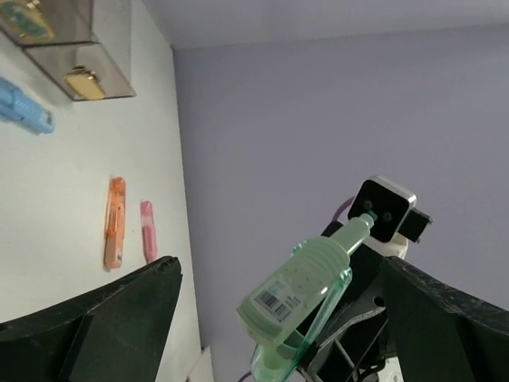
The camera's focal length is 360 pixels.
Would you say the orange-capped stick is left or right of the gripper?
Left.
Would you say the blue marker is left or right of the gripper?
Left.
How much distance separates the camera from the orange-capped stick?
17.1 in.
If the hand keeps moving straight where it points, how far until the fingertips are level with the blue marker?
6.3 in.
